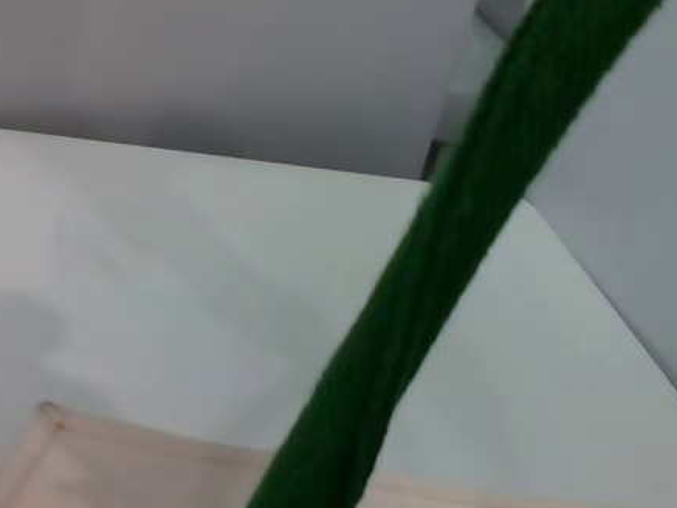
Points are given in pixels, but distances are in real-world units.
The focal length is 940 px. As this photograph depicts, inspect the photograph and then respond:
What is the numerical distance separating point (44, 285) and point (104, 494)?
149mm

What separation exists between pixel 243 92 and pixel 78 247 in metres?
0.248

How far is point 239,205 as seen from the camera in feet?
2.026

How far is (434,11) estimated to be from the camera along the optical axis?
2.458 feet

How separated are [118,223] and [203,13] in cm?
20.4

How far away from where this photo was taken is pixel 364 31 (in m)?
0.738

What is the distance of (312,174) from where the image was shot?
0.683 m

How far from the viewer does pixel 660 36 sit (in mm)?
617

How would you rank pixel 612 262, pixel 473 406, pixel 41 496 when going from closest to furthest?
pixel 41 496 < pixel 473 406 < pixel 612 262

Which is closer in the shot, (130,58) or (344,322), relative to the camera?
(344,322)

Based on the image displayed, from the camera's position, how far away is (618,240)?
641 mm

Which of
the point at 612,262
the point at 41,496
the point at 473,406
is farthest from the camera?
the point at 612,262

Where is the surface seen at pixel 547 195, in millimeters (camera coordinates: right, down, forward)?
(160, -44, 729)

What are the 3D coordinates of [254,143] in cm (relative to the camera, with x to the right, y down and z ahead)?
(-6.7, -8.9, 75.5)

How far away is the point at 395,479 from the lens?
435mm

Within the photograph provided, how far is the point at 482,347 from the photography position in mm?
548

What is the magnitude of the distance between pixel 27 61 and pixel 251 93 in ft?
0.555

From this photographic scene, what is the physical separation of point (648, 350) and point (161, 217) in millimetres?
316

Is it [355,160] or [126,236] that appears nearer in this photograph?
[126,236]

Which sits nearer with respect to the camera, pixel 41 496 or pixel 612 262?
pixel 41 496

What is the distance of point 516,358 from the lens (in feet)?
1.795

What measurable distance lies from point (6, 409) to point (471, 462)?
220 mm

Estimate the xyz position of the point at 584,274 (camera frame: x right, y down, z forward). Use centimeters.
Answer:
(17.1, 1.5, 66.1)
